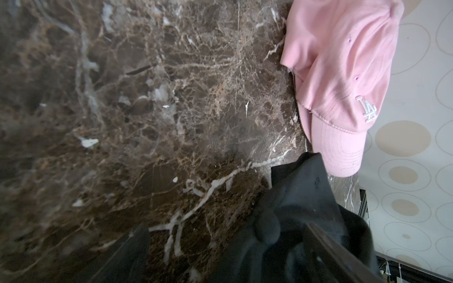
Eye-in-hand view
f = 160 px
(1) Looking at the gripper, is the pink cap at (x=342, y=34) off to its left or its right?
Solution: From what I can see, right.
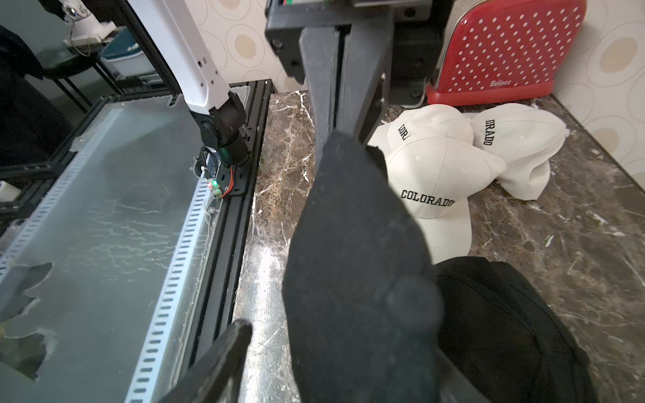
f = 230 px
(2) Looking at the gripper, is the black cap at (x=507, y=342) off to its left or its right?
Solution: From what I can see, right.
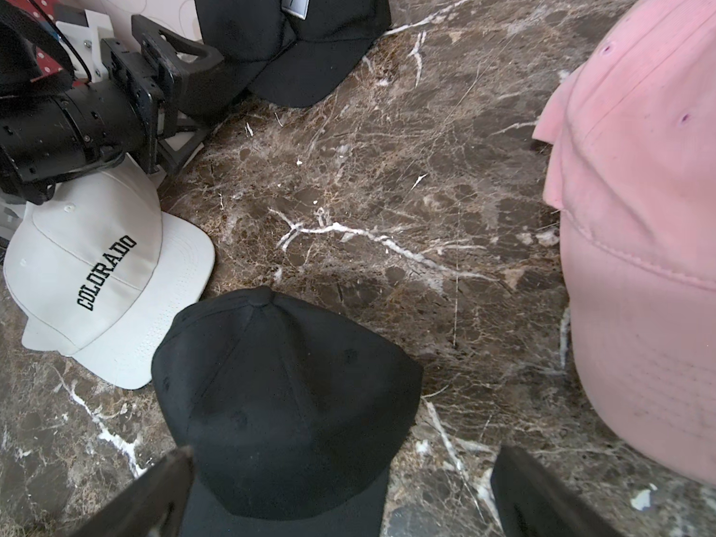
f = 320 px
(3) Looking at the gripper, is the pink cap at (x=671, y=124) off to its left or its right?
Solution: From what I can see, right.
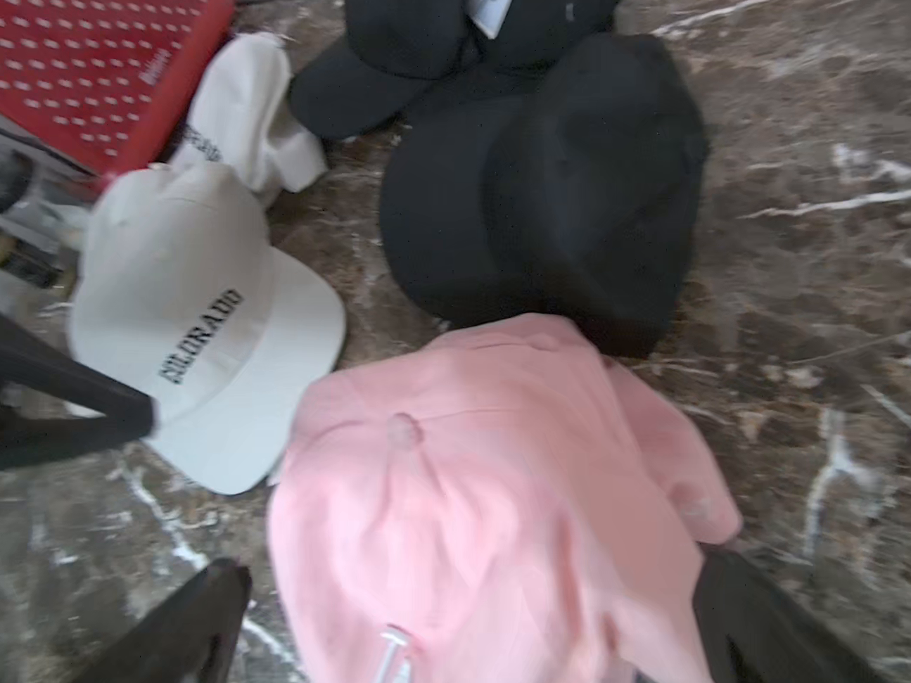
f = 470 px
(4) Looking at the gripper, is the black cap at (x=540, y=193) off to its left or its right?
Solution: From what I can see, right.
